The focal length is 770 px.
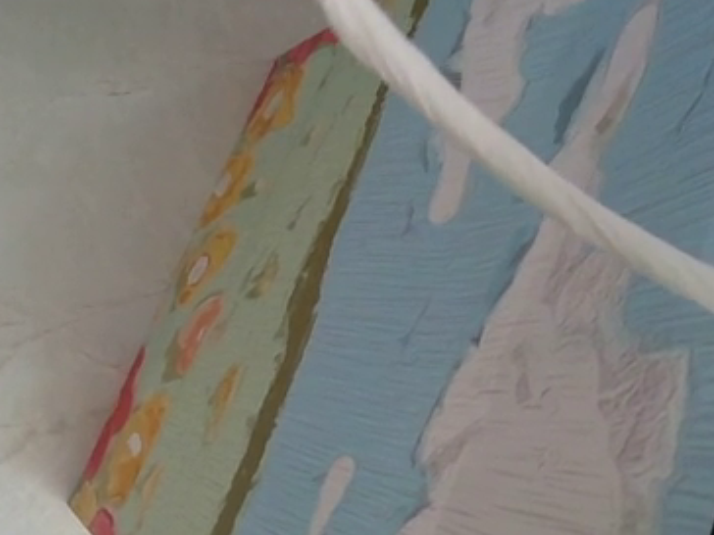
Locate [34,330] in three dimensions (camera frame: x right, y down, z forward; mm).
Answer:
(-121, 24, 284)

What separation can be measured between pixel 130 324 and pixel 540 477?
0.235 m

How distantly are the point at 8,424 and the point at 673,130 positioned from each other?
0.253 metres

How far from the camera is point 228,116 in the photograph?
332mm

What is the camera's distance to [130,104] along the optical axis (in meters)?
0.308

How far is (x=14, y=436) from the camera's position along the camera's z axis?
27.9 cm

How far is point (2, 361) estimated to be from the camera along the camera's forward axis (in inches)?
10.93

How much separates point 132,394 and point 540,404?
0.209 metres

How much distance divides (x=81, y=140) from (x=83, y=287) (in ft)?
0.185

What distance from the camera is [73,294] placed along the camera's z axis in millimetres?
293

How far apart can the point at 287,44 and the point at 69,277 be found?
0.465ft

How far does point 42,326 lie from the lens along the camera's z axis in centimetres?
28.6

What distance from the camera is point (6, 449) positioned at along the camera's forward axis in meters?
0.277

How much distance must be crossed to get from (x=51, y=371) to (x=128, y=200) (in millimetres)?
73

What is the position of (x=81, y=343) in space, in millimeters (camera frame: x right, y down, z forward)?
(-107, 30, 294)

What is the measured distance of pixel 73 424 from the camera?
29.1 cm

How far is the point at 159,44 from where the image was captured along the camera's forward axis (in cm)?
31.6

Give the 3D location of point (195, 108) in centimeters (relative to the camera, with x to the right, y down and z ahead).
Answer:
(-6.7, -6.6, 32.4)
